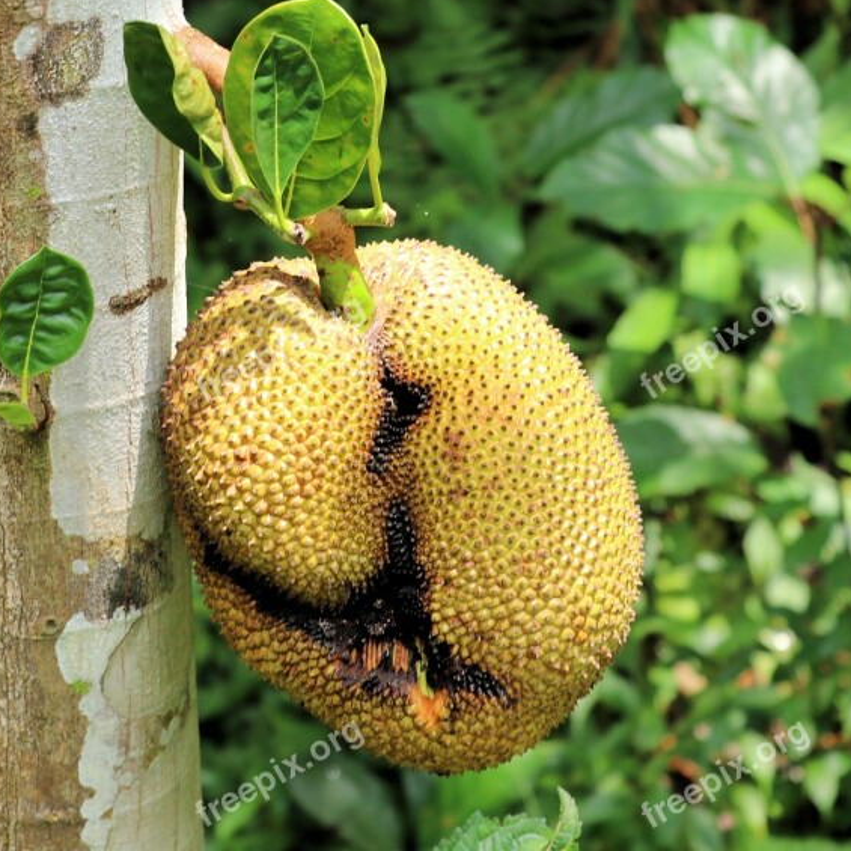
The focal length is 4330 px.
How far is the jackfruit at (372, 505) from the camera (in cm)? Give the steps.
Edge pixels: (412, 238), (412, 768)
Real size ≈ 28.9 cm
Size in the image = 768 − 238 = 530 px
Distance = focal length × real size / size in the image = 4330 × 28.9 / 530 = 236.1 cm
